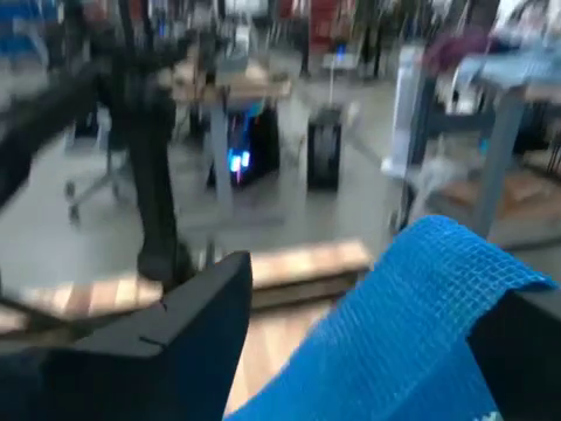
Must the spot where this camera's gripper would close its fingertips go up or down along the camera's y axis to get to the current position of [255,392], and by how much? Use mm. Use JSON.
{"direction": "down", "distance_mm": 251}

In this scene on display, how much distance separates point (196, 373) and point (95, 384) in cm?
2.9

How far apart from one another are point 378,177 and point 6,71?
5.11m

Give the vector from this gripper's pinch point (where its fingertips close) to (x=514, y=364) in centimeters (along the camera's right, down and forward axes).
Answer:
(2.7, 1.3, -3.5)

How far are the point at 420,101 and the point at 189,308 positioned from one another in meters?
1.94

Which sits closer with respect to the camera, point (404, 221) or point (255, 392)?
point (255, 392)

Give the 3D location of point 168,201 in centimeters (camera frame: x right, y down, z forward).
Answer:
(-16.2, -1.3, 57.5)

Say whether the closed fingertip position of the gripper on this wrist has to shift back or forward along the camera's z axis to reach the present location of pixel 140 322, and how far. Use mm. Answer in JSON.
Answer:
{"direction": "back", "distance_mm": 40}

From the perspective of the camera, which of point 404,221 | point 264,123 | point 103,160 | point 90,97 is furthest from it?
point 103,160

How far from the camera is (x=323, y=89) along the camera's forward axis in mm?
5322

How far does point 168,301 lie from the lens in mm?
76

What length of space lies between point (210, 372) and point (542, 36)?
1.77 metres

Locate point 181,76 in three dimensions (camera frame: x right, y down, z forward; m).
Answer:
(-0.520, -0.716, 2.080)

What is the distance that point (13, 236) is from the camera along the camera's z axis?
93.57 inches

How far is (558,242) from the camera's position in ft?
6.64

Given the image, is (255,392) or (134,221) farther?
(134,221)

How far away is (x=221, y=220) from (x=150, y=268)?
182.4cm

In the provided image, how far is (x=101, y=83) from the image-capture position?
1.393 ft

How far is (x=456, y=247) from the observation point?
9.0 centimetres

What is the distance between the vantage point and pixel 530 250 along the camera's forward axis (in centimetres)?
196.9

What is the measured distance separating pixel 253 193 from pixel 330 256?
6.348ft

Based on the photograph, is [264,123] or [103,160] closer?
[264,123]

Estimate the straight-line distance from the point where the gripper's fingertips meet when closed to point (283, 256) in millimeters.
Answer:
751

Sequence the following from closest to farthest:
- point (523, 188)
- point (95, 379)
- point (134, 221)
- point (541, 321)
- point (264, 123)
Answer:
1. point (95, 379)
2. point (541, 321)
3. point (523, 188)
4. point (134, 221)
5. point (264, 123)

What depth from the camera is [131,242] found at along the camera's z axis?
2.25 m

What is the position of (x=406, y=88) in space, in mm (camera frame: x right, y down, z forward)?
(925, -896, 2700)

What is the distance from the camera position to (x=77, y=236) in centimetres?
234.9
